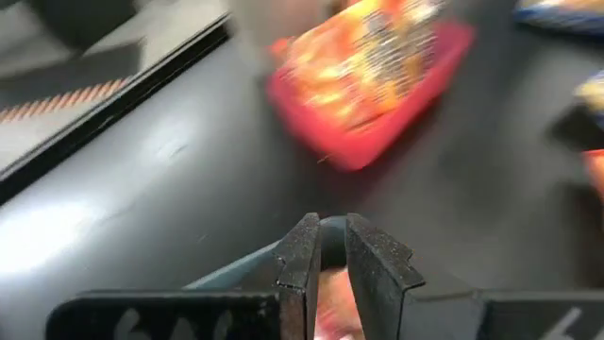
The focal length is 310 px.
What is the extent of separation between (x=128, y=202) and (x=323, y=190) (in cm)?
21.5

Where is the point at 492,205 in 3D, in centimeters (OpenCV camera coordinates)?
(17.1, 3.0, 27.7)

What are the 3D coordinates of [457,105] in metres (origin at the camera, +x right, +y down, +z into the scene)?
(0.172, -0.076, 0.343)

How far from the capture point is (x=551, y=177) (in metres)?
0.284

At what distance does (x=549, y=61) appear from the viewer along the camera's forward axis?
1.179ft

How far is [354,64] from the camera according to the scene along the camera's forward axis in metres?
0.302

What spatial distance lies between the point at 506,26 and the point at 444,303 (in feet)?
1.585

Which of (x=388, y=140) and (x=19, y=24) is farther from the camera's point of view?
(x=19, y=24)

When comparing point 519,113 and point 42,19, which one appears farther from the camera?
point 42,19

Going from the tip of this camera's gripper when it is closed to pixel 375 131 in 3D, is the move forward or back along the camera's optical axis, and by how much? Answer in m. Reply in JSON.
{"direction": "forward", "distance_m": 0.157}

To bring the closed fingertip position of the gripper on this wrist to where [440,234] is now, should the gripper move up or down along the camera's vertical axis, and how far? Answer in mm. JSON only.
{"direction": "down", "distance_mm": 36}

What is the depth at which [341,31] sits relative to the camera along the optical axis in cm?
29.5

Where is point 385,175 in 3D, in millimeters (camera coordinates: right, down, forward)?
(82, 2, 309)

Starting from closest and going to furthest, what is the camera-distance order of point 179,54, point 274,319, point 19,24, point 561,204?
point 274,319
point 561,204
point 179,54
point 19,24

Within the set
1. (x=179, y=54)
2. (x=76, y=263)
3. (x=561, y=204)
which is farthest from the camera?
(x=179, y=54)

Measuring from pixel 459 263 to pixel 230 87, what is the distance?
1.110 ft

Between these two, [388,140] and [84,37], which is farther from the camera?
[84,37]

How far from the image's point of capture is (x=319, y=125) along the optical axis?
0.295 meters

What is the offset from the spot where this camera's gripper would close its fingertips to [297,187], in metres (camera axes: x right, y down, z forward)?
(-0.017, -0.004, 0.206)

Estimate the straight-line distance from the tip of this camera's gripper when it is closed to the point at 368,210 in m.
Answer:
0.190

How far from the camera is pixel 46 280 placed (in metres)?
0.300

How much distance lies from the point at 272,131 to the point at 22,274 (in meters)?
0.296

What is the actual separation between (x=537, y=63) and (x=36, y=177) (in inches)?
24.62

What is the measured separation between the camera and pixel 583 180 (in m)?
0.277

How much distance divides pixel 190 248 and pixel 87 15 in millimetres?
2502

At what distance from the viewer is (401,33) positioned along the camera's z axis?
31.4 cm

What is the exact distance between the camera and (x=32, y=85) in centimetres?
200.5
